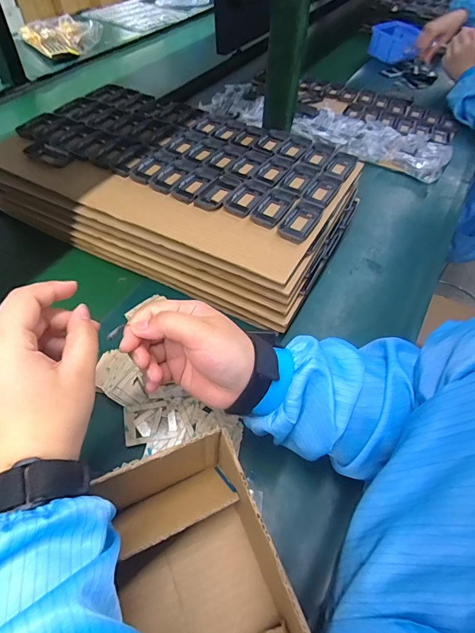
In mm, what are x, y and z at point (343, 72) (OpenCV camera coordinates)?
(320, -738, 1149)

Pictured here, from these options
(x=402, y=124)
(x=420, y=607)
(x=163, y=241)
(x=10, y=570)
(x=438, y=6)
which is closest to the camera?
(x=10, y=570)

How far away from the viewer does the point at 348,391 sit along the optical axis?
33.6 cm

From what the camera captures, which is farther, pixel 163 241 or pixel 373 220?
pixel 373 220

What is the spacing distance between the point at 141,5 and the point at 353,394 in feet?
5.506

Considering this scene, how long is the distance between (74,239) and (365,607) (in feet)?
1.785

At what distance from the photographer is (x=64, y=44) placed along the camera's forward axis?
42.06 inches

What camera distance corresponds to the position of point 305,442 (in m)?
0.345

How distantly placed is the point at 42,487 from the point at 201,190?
41.5cm

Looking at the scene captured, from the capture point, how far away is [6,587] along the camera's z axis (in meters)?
0.183

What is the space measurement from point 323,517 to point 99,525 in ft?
0.758

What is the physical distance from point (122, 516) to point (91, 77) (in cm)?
120.5

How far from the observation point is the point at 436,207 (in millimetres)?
673

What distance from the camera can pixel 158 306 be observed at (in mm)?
321

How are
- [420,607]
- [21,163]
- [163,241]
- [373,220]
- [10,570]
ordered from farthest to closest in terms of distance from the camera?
1. [373,220]
2. [21,163]
3. [163,241]
4. [420,607]
5. [10,570]

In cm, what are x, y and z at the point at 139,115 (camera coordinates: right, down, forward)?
(-17.0, -35.2, 66.5)

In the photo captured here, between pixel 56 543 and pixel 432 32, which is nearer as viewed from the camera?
pixel 56 543

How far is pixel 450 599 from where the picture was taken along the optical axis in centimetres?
20.8

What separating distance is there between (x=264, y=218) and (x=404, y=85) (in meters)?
0.774

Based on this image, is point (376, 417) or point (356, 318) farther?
point (356, 318)

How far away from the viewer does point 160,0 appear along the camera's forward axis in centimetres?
143.2

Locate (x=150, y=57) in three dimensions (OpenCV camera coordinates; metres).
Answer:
(-0.275, -0.818, 1.200)

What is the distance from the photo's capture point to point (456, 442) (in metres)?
0.247
